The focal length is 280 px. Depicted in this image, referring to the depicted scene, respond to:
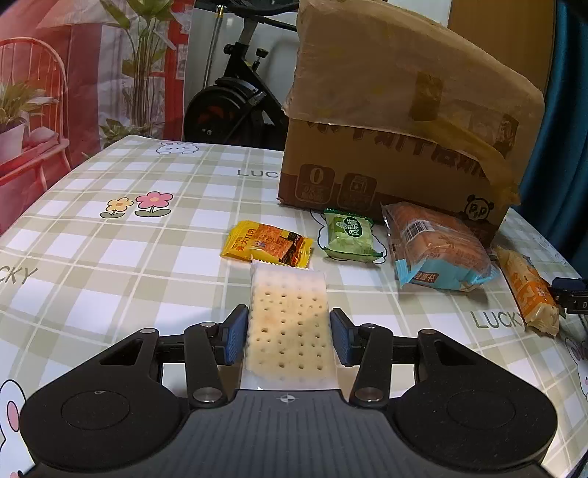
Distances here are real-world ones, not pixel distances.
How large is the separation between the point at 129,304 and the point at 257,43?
5.198ft

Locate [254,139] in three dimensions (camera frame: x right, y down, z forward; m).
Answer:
(-0.184, -0.510, 1.194)

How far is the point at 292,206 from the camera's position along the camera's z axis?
11.99 inches

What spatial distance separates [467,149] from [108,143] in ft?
3.181

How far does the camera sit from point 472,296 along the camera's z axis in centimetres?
23.2

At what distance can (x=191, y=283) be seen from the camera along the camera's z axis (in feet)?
0.623

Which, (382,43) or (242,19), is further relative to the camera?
(242,19)

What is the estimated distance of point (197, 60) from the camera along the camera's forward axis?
123.5cm

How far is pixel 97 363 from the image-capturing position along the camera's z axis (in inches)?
2.51

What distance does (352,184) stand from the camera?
10.81 inches

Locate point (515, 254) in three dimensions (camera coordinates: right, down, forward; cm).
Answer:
(28.3, 0.6, 26.8)

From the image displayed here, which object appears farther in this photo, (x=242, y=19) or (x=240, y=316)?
(x=242, y=19)

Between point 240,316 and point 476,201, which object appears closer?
point 240,316

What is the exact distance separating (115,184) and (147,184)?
0.047 m

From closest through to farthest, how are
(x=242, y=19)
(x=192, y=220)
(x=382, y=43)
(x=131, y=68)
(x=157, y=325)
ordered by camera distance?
1. (x=157, y=325)
2. (x=382, y=43)
3. (x=192, y=220)
4. (x=131, y=68)
5. (x=242, y=19)

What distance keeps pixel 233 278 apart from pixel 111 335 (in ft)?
0.324

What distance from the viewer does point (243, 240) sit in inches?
9.01

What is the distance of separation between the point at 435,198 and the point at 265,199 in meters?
0.194

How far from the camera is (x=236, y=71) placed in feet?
3.455

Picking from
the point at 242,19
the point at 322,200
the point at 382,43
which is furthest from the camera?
the point at 242,19

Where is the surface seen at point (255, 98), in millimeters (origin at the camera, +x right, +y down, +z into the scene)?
(-170, -671, 1079)

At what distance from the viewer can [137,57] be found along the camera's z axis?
0.641 metres

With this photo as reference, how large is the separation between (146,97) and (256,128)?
1.728ft
